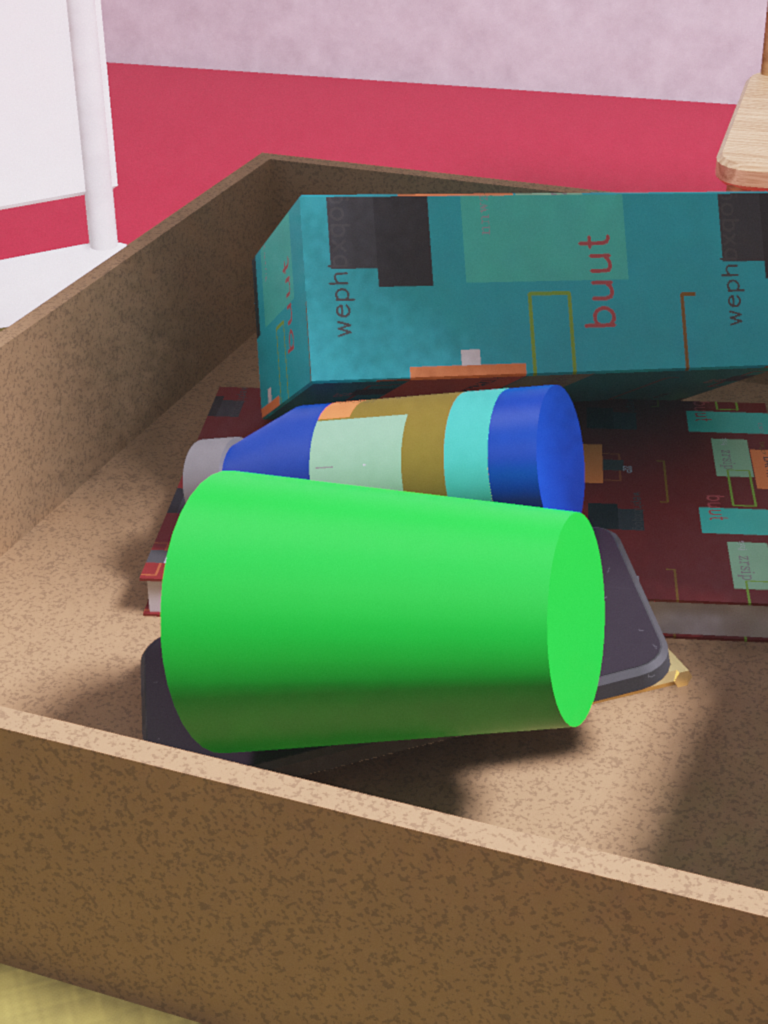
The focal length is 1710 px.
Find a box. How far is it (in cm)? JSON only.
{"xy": [511, 295], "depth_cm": 57.1}
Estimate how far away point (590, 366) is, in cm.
57.6
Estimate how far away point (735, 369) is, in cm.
59.2
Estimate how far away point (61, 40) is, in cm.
162.8
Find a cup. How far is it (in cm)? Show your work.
Location: (374, 615)
Endpoints: (160, 612), (603, 612)
Size in pixels = 603 − 160 = 443 px
True size ≈ 11.4 cm
Distance = focal length × true size ÷ size in pixels = 1710 × 11.4 ÷ 443 = 44.0 cm
